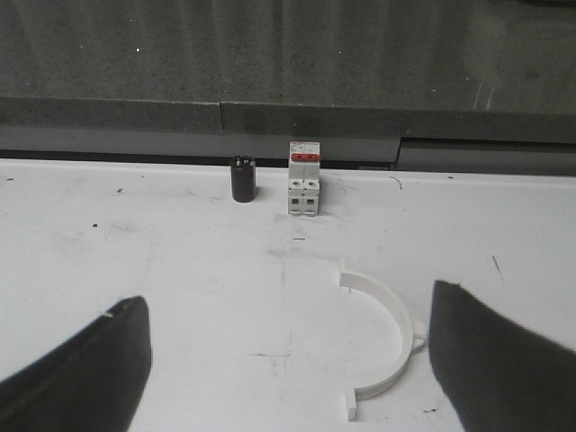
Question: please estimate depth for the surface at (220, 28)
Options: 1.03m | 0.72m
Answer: 0.72m

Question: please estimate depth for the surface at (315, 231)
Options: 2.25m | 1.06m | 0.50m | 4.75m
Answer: 0.50m

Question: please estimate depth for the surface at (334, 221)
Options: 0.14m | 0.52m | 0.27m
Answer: 0.52m

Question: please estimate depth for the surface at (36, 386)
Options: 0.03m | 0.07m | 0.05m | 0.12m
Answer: 0.07m

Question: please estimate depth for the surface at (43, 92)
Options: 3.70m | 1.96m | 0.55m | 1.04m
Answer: 0.55m

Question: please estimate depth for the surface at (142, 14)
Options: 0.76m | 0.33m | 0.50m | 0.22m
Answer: 0.76m

